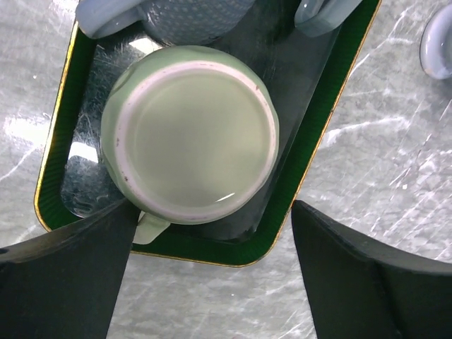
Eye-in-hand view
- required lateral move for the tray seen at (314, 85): right
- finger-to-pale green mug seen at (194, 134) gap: 5.6 centimeters
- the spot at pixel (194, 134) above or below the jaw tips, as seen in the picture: above
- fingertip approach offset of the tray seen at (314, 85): 11.8 centimeters
